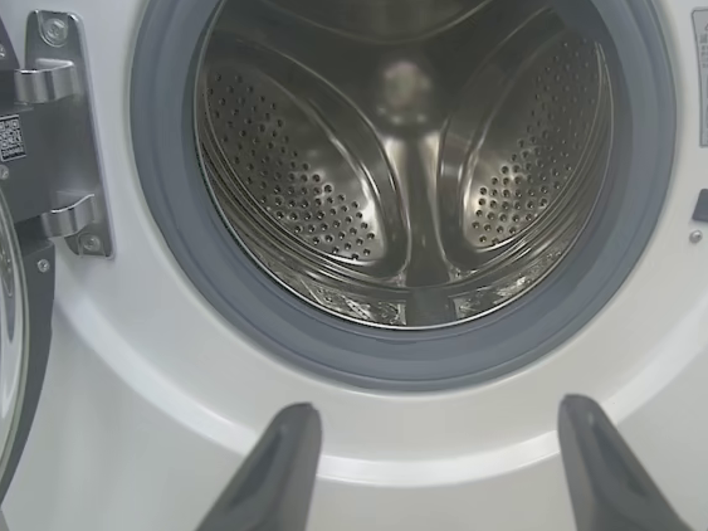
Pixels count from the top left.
Prompt: I'm wondering how far point (391, 164) is from point (655, 318). In inches, please. No need to be exact. Leave out the unit.
Response: 16

Prompt: Which one is closer to the lens, point (112, 54) or point (152, 313), in this image?
Response: point (112, 54)

Prompt: Guess how far point (88, 443) is from the lens. In inches, please. No need to be exact. Leave out the unit.
Response: 19

Prompt: what is distance of point (634, 159) to the camera
In inches, please. No need to be exact. Leave out the unit.
Response: 15

Prompt: which is deeper point (391, 164) or point (655, 318)
Response: point (391, 164)

Prompt: What is the distance between the camera and point (511, 428) (inches)? No need to be exact. Leave out the unit.
Response: 18

